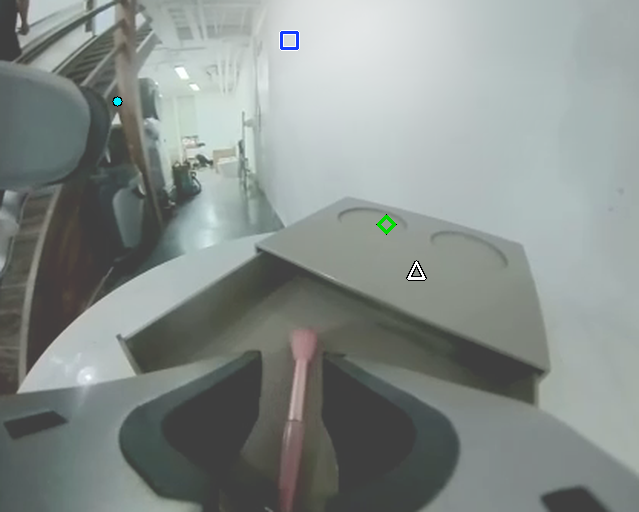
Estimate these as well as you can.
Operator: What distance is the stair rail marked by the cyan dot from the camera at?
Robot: Roughly 118.2 centimeters from the viewpoint.
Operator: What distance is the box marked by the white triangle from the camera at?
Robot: 18.2 centimeters from the camera.
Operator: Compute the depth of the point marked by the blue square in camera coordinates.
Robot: Roughly 108.9 centimeters.
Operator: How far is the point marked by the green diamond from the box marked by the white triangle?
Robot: 8.6 centimeters
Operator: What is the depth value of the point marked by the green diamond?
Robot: Roughly 25.4 centimeters.
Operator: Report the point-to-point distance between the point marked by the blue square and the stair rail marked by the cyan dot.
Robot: I'd say 146.0 centimeters.
